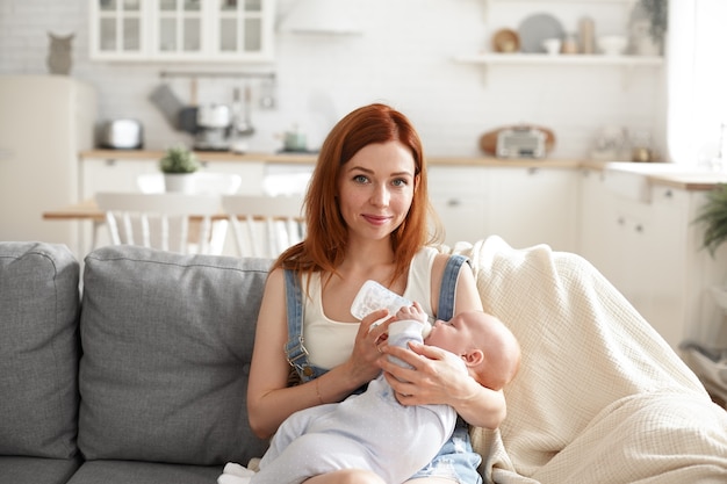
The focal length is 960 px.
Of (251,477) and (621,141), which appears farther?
(621,141)

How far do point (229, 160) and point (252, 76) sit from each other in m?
0.81

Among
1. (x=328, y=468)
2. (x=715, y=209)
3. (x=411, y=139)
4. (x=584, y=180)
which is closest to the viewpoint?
(x=328, y=468)

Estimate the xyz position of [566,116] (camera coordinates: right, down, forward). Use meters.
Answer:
(1.41, -0.87, 6.70)

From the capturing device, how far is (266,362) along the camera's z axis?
1.92 meters

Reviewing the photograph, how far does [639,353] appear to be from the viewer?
2.02 m

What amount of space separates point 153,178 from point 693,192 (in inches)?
100

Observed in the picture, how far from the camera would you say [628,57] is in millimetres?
6410

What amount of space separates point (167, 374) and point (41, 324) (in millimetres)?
293

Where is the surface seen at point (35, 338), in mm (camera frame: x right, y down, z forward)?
(-706, 207, 2074)

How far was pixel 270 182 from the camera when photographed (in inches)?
183

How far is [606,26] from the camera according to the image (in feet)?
21.7

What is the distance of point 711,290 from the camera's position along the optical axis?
4070 mm

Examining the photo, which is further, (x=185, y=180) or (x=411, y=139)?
(x=185, y=180)

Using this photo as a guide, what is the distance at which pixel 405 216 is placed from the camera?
2.04 meters

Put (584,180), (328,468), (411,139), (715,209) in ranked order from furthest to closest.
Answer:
(584,180) > (715,209) > (411,139) > (328,468)

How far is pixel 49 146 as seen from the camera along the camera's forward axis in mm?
6297

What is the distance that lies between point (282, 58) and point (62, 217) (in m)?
2.95

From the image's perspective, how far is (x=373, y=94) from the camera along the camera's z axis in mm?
6734

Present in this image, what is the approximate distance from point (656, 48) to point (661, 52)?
50 mm

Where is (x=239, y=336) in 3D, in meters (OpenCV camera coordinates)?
(-0.27, 0.20, 2.08)

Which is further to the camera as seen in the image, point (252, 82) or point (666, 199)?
point (252, 82)

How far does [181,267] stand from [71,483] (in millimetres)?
509
